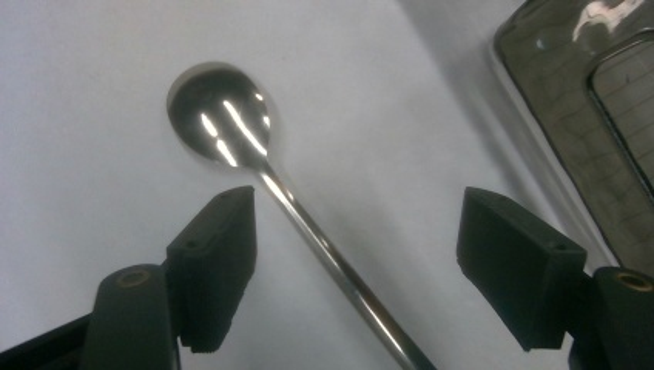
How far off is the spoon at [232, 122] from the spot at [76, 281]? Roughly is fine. 9 centimeters.
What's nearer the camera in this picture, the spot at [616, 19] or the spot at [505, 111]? The spot at [616, 19].
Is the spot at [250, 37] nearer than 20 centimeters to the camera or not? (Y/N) Y.
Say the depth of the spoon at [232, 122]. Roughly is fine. 14 centimeters.
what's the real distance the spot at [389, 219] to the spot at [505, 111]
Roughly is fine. 7 centimeters.
